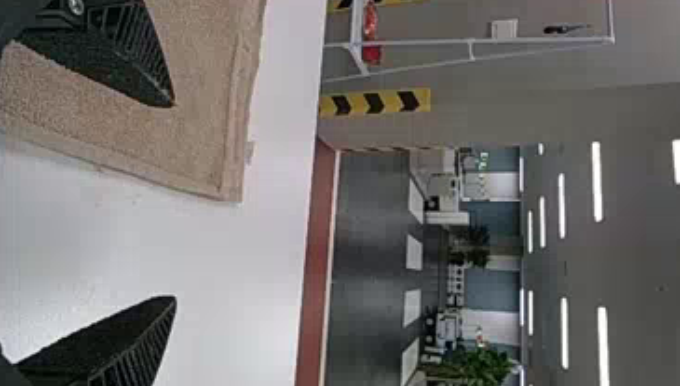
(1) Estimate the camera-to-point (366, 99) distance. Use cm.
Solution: 225
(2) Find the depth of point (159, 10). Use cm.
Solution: 29
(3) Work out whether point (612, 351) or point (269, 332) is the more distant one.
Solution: point (612, 351)
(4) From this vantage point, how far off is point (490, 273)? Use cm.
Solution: 1405
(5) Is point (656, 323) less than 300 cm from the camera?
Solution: No
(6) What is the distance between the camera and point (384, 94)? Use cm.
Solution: 221
